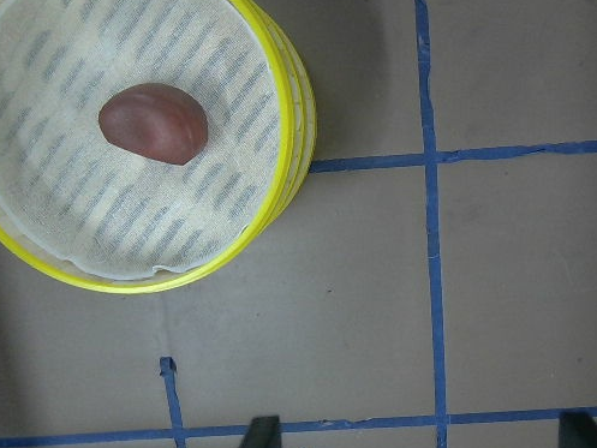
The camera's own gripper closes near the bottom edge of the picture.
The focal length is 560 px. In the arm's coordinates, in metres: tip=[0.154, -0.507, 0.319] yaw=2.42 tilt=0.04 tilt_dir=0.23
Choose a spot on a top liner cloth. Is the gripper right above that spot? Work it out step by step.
Top liner cloth: at (105, 23)
Going straight down, the gripper lands at: (399, 247)
Error right in the picture ≈ -0.187 m
Error up in the picture ≈ 0.167 m
Picture right, in the arm's axes = (cos(yaw), sin(yaw)) = (cos(2.42), sin(2.42)) = (-0.751, 0.661)
Picture up, in the arm's axes = (-sin(yaw), cos(yaw)) = (-0.661, -0.751)
Move = error right × picture right + error up × picture up = -0.187 × (-0.751, 0.661) + 0.167 × (-0.661, -0.751) = (0.030, -0.249) m
Goal = tip + move = (0.154, -0.507) + (0.030, -0.249) = (0.184, -0.756) m
Length of the move = √(0.030² + (-0.249)²) = 0.251 m
Lined up (within 0.02 m)? 0.251 ≥ 0.02, so no
